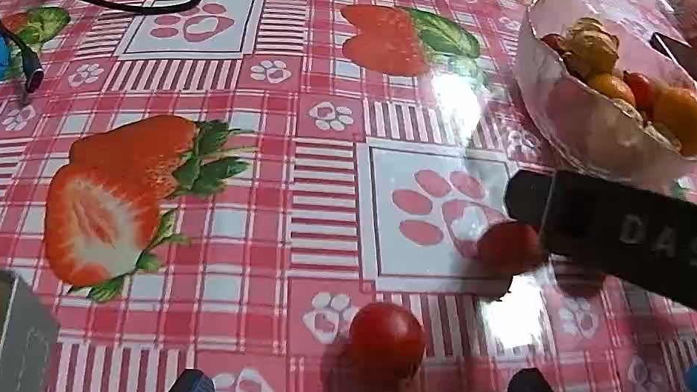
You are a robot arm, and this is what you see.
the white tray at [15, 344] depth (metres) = 0.10
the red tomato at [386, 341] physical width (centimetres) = 2
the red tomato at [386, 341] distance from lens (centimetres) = 13
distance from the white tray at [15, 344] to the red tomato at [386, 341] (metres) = 0.11
